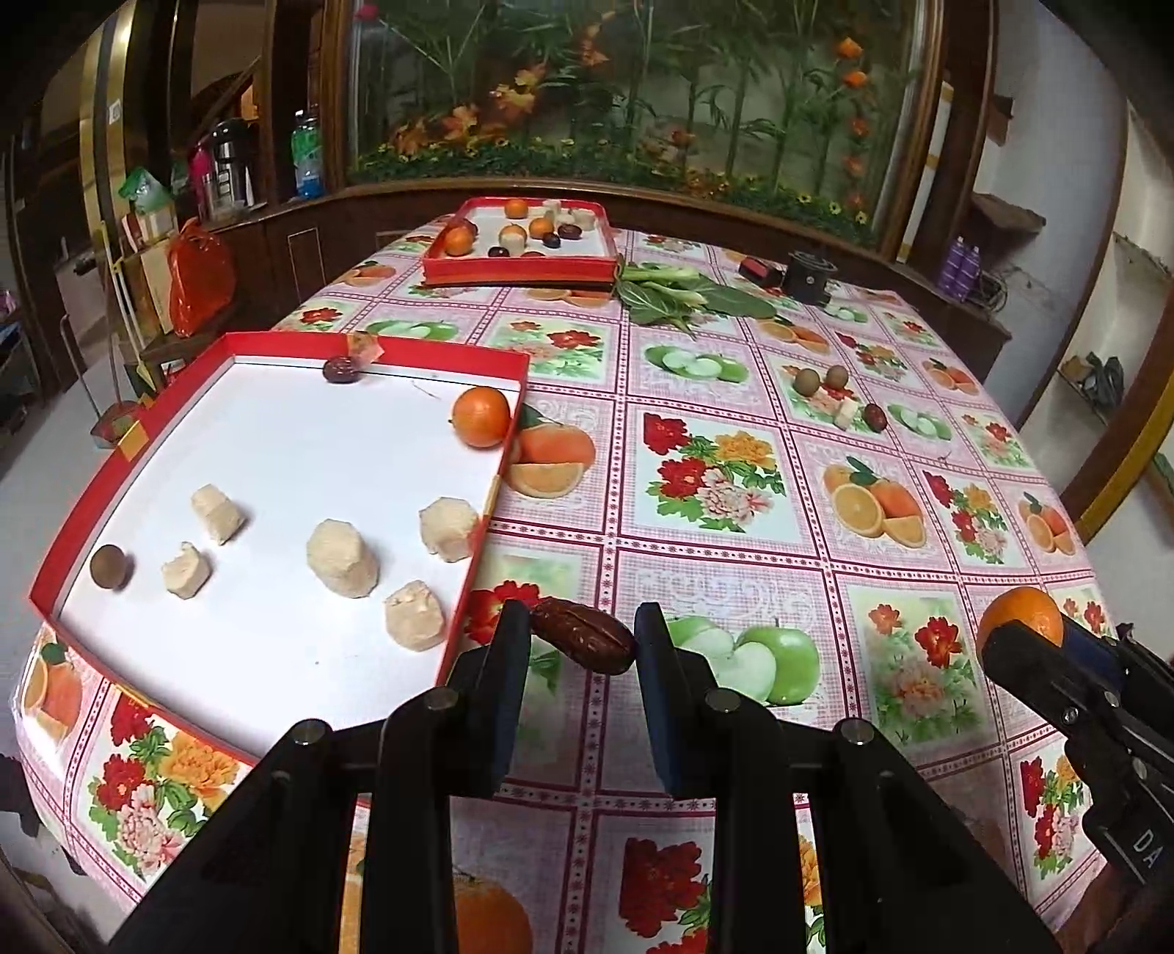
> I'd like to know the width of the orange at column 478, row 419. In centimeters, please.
Close to 3.2 centimeters.
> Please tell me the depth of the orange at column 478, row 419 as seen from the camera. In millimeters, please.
I'd estimate 234 millimeters.
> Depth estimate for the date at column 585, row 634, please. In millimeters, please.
Roughly 111 millimeters from the viewpoint.
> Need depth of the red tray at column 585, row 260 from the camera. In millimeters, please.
The depth is 404 millimeters.
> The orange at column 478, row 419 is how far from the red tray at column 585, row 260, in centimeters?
Close to 26.3 centimeters.
